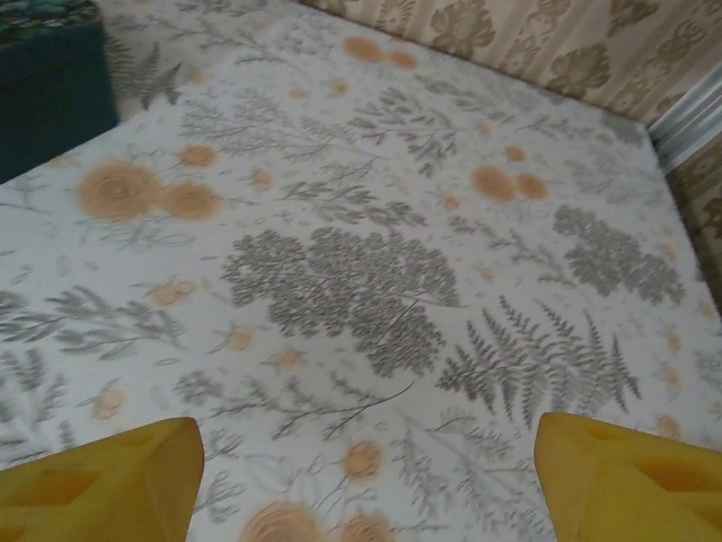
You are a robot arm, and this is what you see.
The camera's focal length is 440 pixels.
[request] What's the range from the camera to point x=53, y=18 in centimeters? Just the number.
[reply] 22.3
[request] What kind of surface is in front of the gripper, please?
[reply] A white cloth with a plant print
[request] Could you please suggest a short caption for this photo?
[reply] Gripper above a botanical-print cloth
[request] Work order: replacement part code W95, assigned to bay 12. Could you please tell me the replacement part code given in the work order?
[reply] W95
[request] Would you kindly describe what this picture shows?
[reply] Two yellow gripper fingers reach in over a white cloth printed with grey leaves and orange flowers, with a dark teal box-like object at the upper left and patterned wallpaper behind.
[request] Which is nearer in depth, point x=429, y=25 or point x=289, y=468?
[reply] point x=289, y=468
